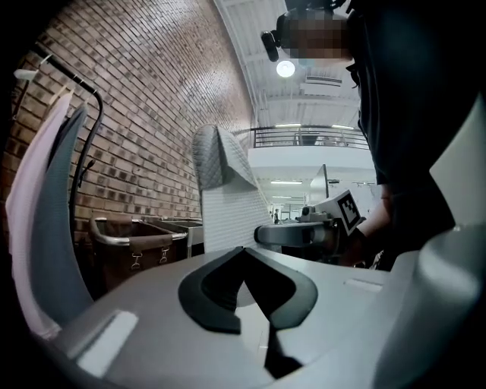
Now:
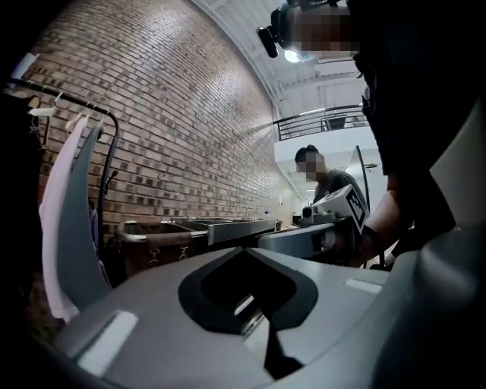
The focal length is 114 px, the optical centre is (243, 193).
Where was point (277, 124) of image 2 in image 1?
[254, 132]
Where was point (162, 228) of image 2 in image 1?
[133, 227]
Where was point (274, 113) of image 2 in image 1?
[253, 120]
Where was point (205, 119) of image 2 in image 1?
[188, 116]
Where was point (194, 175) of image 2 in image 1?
[168, 173]
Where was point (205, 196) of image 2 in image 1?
[178, 195]
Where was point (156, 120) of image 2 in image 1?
[139, 108]
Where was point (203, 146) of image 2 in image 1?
[181, 143]
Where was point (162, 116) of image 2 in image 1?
[146, 105]
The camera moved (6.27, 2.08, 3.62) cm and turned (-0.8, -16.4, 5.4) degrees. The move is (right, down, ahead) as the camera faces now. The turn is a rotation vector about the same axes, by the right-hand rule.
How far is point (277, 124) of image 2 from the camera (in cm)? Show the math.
In image 1: (254, 132)
Lens distortion: too large to triangulate
Depth by eye ~ 333.8 cm
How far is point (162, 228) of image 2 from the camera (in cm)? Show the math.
In image 1: (133, 227)
Lens distortion: too large to triangulate
Depth by eye ~ 63.5 cm
